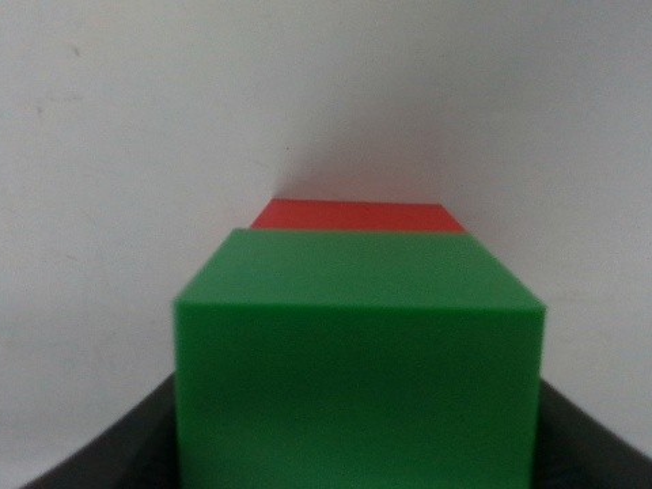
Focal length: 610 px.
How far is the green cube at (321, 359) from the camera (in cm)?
8.8
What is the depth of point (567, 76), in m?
0.168
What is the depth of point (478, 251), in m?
0.117
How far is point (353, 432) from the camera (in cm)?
9.0
